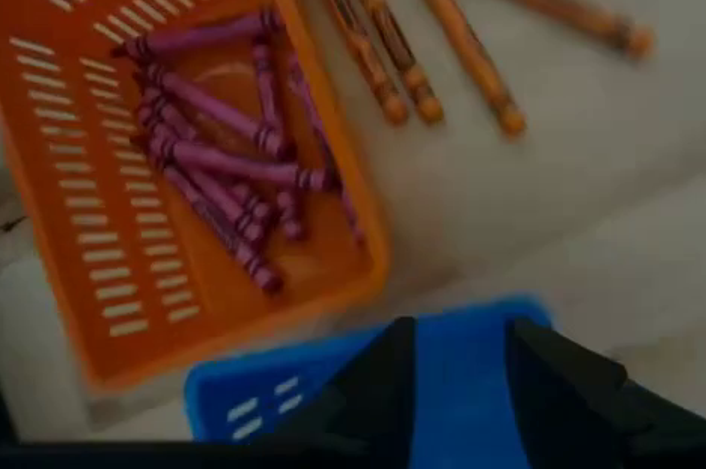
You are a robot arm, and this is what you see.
### Pulling the orange basket at [163, 301] toward the side edge of the photo it's farthest from: right or left?
right

### If you stood beside the camera facing the same way as the lens, which side is the orange basket at [163, 301] on, left or right?
left

